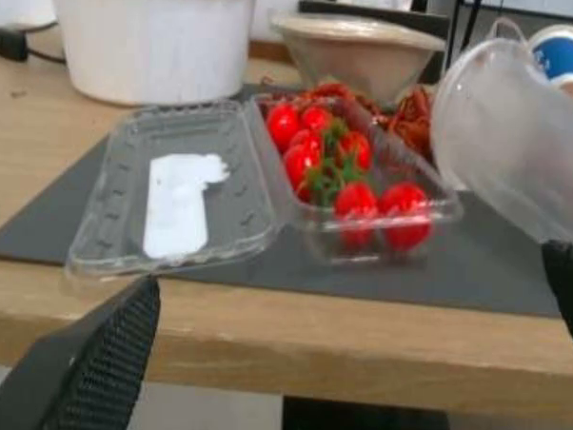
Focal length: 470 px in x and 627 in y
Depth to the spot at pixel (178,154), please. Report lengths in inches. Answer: about 13.3 inches
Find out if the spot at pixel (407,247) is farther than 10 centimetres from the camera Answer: yes
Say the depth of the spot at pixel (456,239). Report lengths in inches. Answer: about 10.8 inches
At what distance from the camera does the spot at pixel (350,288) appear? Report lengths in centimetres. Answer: about 22.3 centimetres
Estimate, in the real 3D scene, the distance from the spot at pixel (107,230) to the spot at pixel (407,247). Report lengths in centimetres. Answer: about 15.7 centimetres
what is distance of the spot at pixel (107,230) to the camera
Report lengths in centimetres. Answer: about 24.1 centimetres
